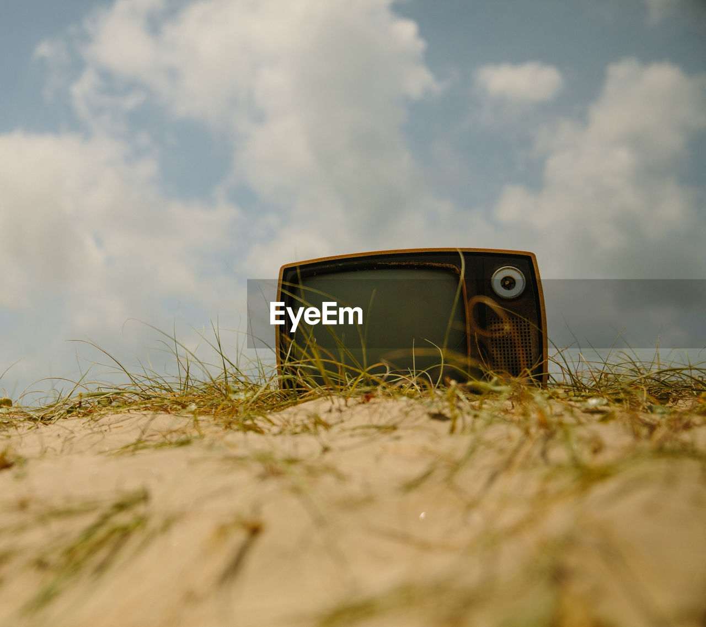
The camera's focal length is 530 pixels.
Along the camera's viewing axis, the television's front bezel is 0.81 m out.
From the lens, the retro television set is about 0.80 m away.
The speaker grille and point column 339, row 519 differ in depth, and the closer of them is point column 339, row 519.
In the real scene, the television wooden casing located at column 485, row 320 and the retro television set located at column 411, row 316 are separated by 0.11 m, point to point.
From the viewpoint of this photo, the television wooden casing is 0.79 m away.
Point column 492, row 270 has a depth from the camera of 0.81 m.
